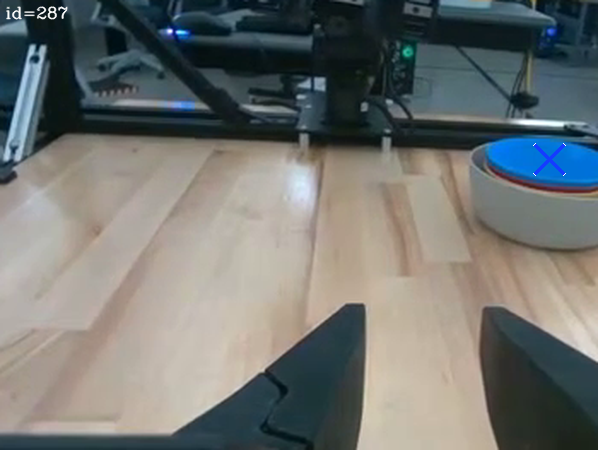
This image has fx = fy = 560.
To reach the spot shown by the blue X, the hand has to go right.
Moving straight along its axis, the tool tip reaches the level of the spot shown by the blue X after 16.4 inches.
